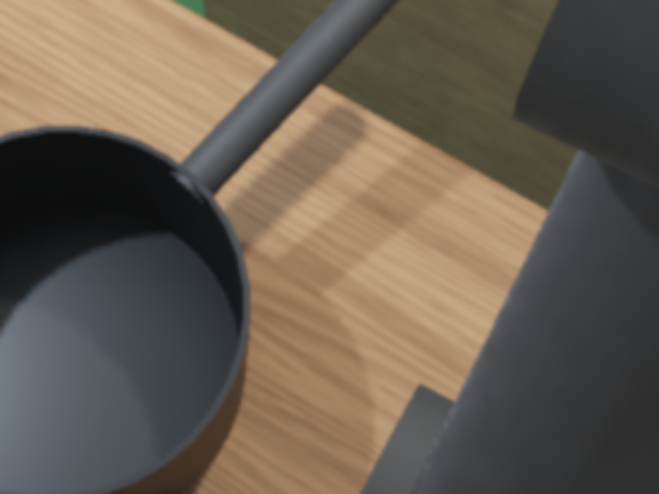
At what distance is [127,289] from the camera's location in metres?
0.77

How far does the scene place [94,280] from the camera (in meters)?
0.77

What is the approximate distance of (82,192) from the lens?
762mm

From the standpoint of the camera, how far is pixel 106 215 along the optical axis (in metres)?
0.78

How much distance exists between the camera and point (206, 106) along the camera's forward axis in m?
0.81

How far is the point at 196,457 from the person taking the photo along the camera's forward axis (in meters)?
0.69

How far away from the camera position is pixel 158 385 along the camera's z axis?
753 mm

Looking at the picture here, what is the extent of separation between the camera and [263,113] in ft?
2.29
